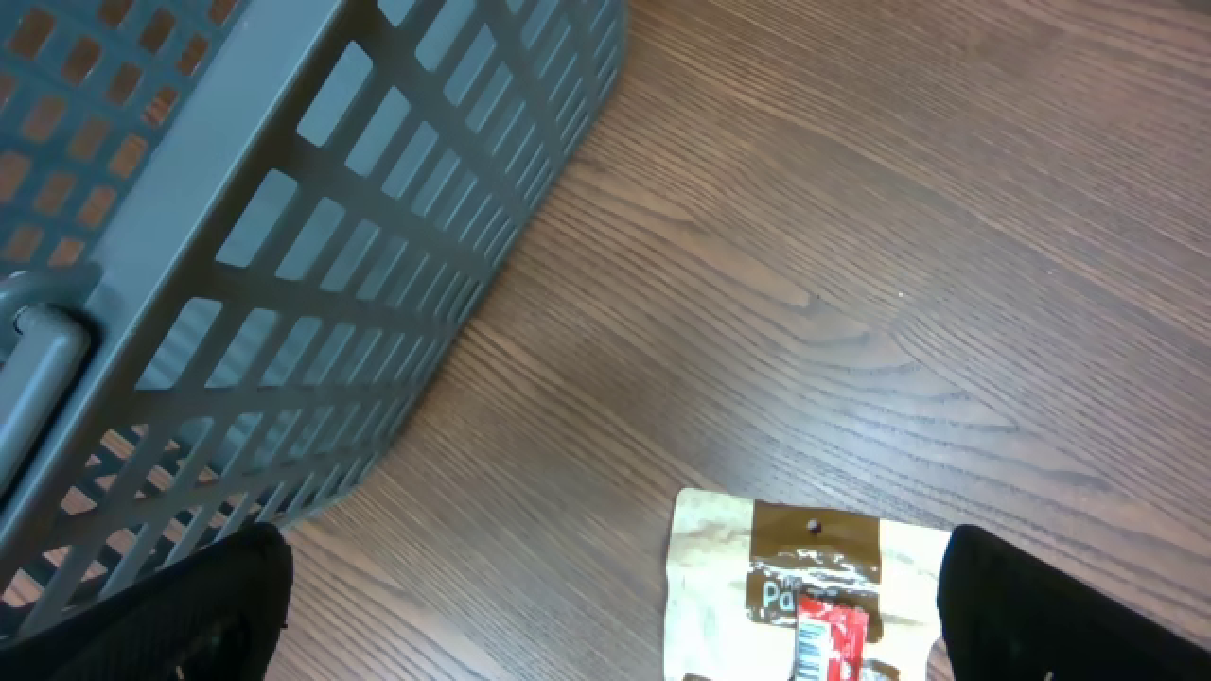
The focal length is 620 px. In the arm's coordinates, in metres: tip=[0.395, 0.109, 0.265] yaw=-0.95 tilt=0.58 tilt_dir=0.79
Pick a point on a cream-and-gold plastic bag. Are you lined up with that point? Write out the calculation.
Cream-and-gold plastic bag: at (759, 551)
Where the gripper would land: (655, 452)
Gap right in the picture ~ 0.058 m
Gap up in the picture ~ -0.053 m
Picture right, in the arm's axes = (cos(yaw), sin(yaw)) = (cos(-0.95), sin(-0.95)) = (0.582, -0.813)
Picture up, in the arm's axes = (-sin(yaw), cos(yaw)) = (0.813, 0.582)
Move = gap right * picture right + gap up * picture up = 0.058 * (0.582, -0.813) + (-0.053) * (0.813, 0.582) = (-0.009, -0.078) m
Target = tip + move = (0.395, 0.109) + (-0.009, -0.078) = (0.386, 0.031) m
Length of the move = sqrt((-0.009)**2 + (-0.078)**2) = 0.079 m
Lined up (within 0.02 m)? 0.079 >= 0.02, so no
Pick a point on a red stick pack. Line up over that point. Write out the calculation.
Red stick pack: at (829, 630)
Where the gripper would land: (655, 452)
Gap right in the picture ~ 0.090 m
Gap up in the picture ~ -0.088 m
Picture right, in the arm's axes = (cos(yaw), sin(yaw)) = (cos(-0.95), sin(-0.95)) = (0.582, -0.813)
Picture up, in the arm's axes = (-sin(yaw), cos(yaw)) = (0.813, 0.582)
Move = gap right * picture right + gap up * picture up = 0.090 * (0.582, -0.813) + (-0.088) * (0.813, 0.582) = (-0.019, -0.124) m
Target = tip + move = (0.395, 0.109) + (-0.019, -0.124) = (0.376, -0.015) m
Length of the move = sqrt((-0.019)**2 + (-0.124)**2) = 0.125 m
Lined up before moving (within 0.02 m)? 0.125 >= 0.02, so no
